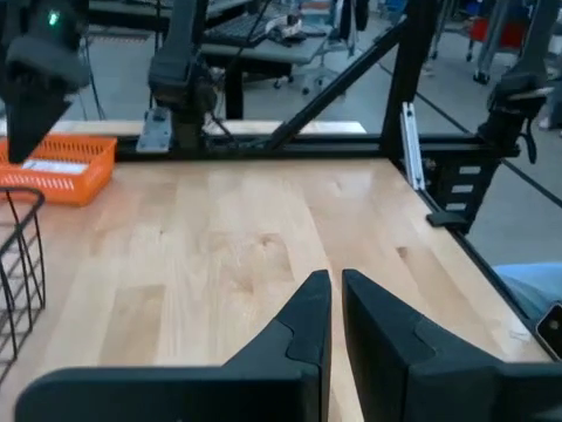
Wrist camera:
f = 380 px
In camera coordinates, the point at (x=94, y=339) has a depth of 14 inches.
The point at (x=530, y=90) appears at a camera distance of 25 inches.
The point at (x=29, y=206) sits 20 inches from the camera.
